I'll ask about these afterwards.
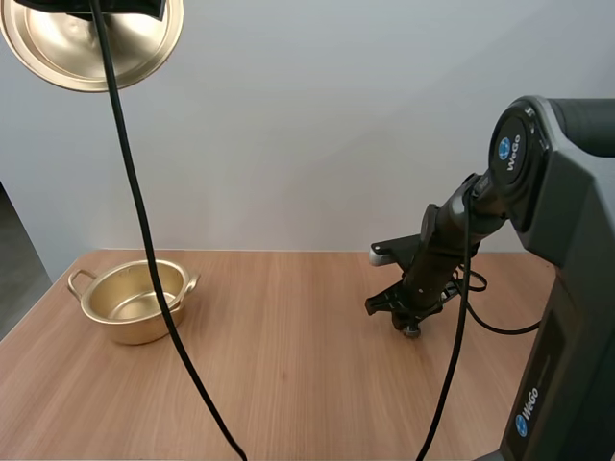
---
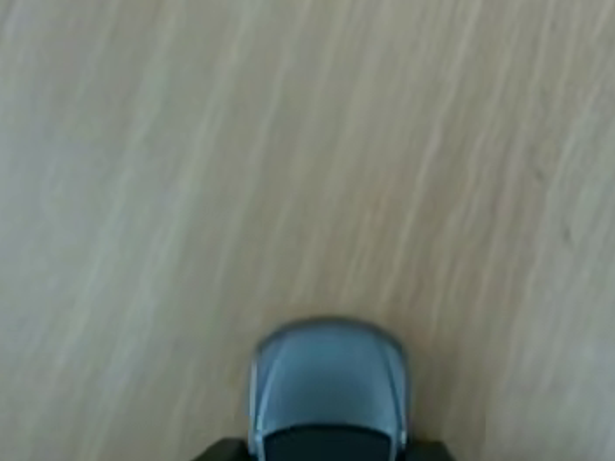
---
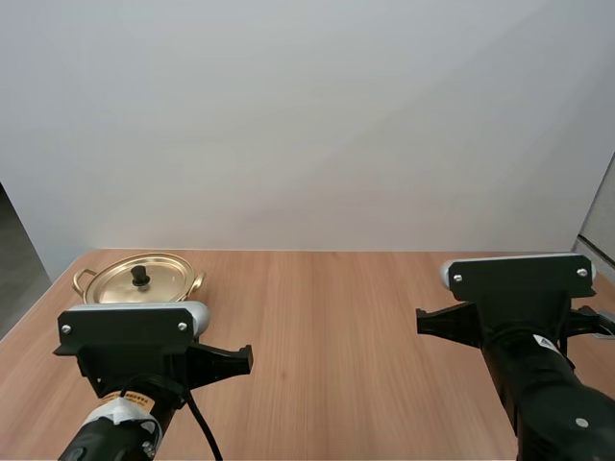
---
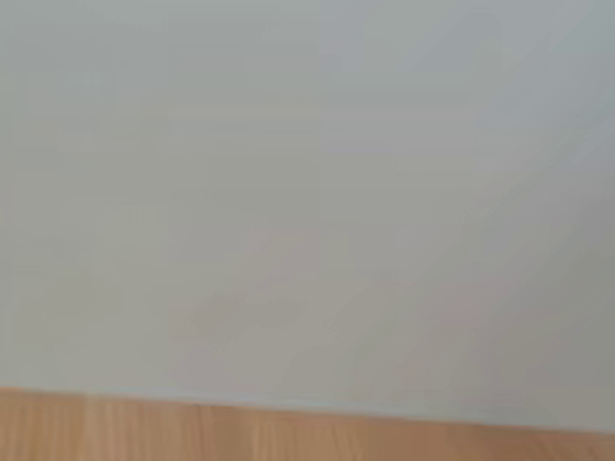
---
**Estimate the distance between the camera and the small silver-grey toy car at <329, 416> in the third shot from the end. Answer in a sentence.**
It's roughly 3.9 inches from the lens.

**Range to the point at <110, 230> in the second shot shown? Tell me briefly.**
Maybe 4.8 inches.

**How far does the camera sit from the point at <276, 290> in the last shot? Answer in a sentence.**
I'd estimate 18.1 inches.

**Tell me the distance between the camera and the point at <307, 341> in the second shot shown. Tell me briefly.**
Roughly 4.1 inches.

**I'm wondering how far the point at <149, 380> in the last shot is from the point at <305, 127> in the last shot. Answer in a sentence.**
That's roughly 5.9 inches.

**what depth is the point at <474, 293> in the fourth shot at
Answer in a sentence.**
I'd estimate 18.9 inches.

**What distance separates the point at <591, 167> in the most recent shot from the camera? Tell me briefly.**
18.2 inches or so.

